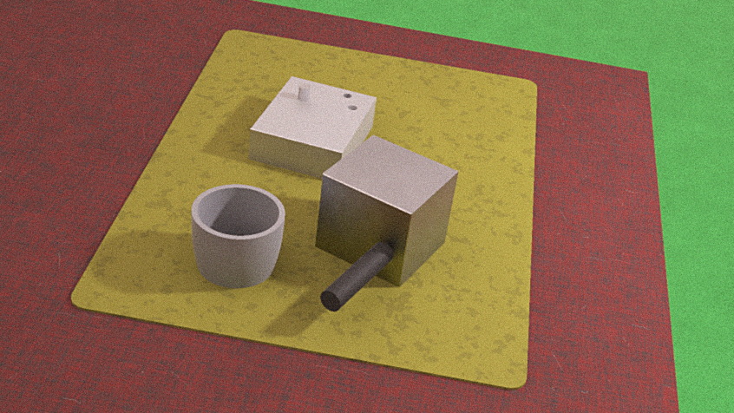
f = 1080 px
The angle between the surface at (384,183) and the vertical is 90 degrees.
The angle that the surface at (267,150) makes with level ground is 90 degrees.
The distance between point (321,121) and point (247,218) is 13 centimeters.
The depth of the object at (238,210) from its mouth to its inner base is 4 centimeters.
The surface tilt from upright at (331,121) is 90 degrees.
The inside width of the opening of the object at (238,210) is 5 centimeters.
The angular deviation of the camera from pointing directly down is 55 degrees.
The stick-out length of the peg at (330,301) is 6 centimeters.
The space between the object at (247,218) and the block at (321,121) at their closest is 9 centimeters.
